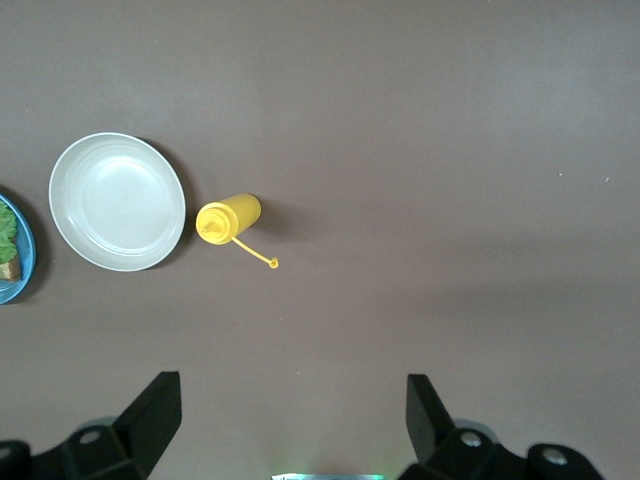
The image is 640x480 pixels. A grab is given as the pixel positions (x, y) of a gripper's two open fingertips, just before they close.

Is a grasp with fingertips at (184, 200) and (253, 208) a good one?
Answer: No

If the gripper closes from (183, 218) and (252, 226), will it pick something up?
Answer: Yes

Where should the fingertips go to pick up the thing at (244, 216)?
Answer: [[215, 249], [234, 197]]

